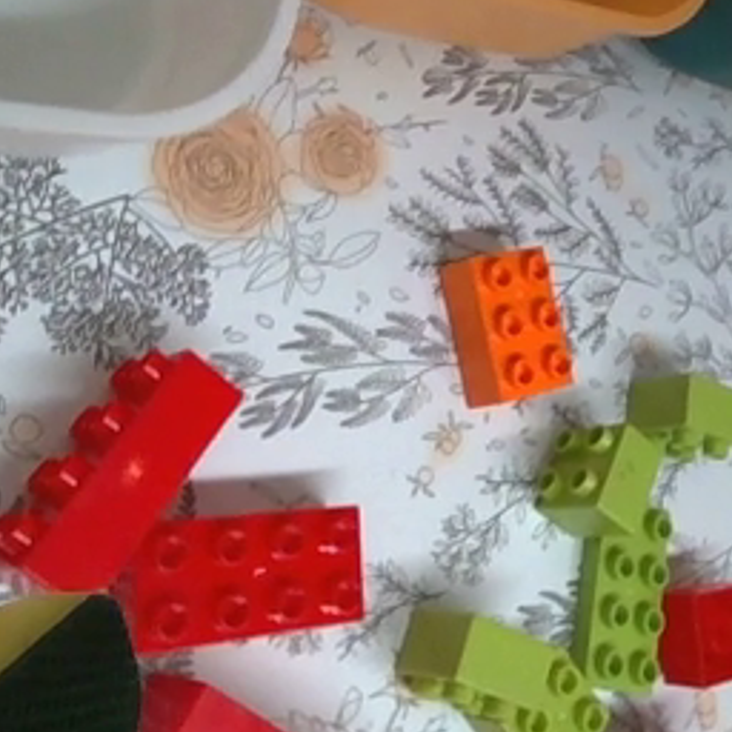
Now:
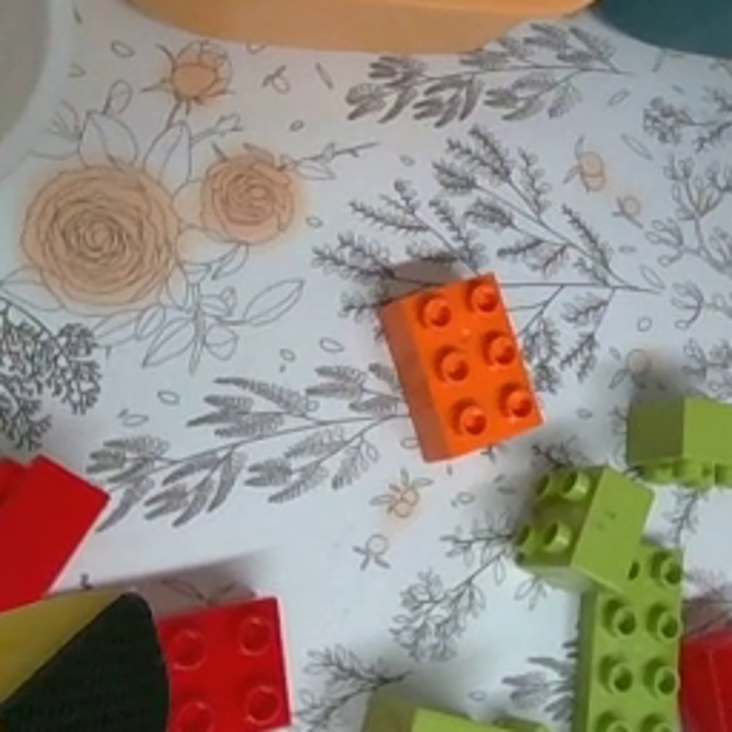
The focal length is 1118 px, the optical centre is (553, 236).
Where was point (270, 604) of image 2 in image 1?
[352, 510]
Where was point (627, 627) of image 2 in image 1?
[626, 571]
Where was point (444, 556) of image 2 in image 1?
[478, 493]
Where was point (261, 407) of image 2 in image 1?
[340, 341]
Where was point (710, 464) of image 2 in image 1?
[705, 435]
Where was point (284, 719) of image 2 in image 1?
[360, 613]
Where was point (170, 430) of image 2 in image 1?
[264, 350]
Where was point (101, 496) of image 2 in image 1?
[237, 392]
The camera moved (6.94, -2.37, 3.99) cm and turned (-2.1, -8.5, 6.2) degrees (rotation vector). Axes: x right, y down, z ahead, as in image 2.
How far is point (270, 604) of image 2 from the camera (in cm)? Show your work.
In image 1: (352, 510)
Lens distortion: small
Without the rotation = (352, 510) rotated by (2.1, 8.5, -6.2) degrees = (548, 474)
Parallax in x = 548 - 270 = 278 px
Pixels from centre = 548 - 553 = -5 px
Depth = (focal length · move right - pixels from centre · move ahead) / parallax = (1118 · 6.94 - (-5) · 3.99) / 278 = (7758.92 - (-19.95)) / 278 = 7778.87 / 278 = 28.0 cm
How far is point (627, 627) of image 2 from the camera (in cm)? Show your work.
In image 1: (626, 571)
Lens distortion: small
Without the rotation = (626, 571) rotated by (2.1, 8.5, -6.2) degrees = (828, 515)
Parallax in x = 828 - 627 = 201 px
Pixels from centre = 828 - 553 = 275 px
Depth = (focal length · move right - pixels from centre · move ahead) / parallax = (1118 · 6.94 - 275 · 3.99) / 201 = (7758.92 - 1097.25) / 201 = 6661.67 / 201 = 33.1 cm
